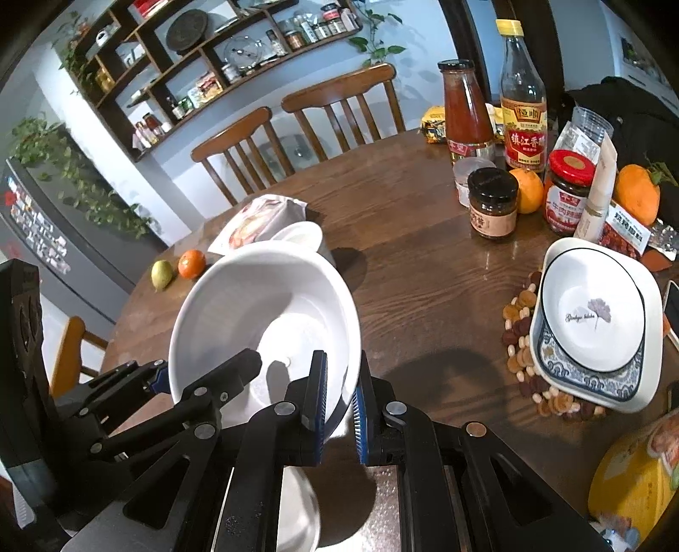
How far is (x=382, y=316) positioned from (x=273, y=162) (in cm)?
129.4

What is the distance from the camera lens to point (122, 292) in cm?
106.5

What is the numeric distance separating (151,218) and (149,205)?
8.9 cm

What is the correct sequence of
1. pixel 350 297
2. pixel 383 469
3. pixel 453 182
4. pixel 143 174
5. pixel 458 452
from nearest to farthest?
pixel 458 452, pixel 350 297, pixel 383 469, pixel 453 182, pixel 143 174

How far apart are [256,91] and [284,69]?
0.18m

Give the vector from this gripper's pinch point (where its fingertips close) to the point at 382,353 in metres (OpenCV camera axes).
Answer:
(0.043, 0.025, 0.122)

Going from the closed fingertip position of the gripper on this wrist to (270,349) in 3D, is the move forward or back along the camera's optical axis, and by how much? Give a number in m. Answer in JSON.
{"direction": "forward", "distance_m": 0.032}

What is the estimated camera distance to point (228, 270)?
0.15 m

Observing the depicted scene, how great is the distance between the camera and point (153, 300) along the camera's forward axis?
528 mm

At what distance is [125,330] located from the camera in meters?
0.53

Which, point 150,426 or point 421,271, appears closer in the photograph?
point 150,426

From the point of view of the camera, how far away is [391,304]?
0.915 ft

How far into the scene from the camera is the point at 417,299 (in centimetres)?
26.9

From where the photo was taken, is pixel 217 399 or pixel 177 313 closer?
pixel 217 399

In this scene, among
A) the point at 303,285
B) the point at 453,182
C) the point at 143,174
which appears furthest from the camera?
the point at 143,174

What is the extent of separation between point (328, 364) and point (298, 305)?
41 millimetres

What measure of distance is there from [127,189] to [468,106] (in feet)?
5.25

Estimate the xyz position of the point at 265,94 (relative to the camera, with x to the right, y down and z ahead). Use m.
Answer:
(-0.349, -0.962, 0.982)

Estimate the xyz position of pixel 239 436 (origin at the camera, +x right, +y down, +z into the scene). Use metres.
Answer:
(-0.031, 0.046, 0.069)

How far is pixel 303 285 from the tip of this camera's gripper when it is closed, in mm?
48

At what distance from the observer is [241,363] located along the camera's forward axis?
5.37 inches

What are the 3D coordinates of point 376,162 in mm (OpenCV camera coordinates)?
(77, -252, 467)

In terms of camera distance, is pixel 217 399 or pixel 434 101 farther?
pixel 434 101

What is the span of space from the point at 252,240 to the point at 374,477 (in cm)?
32.6

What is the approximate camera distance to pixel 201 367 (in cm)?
14.3

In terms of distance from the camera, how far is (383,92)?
102.8cm

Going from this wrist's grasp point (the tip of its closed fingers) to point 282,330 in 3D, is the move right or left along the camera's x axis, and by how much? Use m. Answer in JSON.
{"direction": "left", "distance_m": 0.036}
